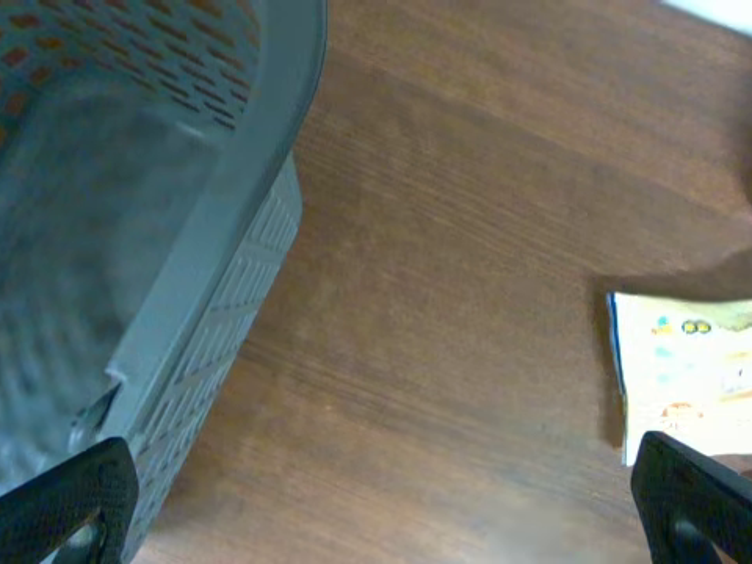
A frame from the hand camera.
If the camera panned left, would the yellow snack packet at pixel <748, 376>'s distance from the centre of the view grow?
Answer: Yes
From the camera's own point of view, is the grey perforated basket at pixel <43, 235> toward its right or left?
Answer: Left
